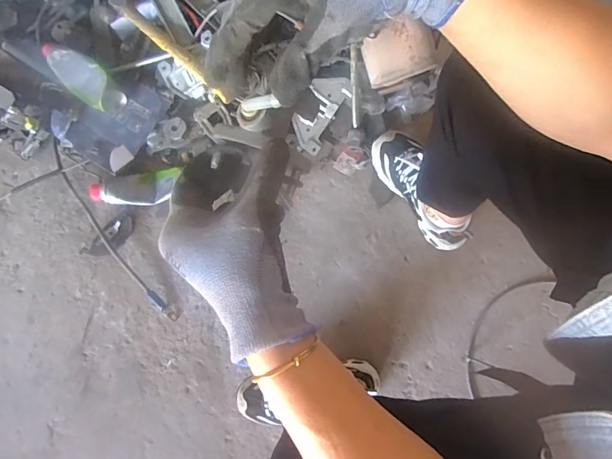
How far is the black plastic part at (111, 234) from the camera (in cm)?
83.3
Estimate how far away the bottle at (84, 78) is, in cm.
81.3
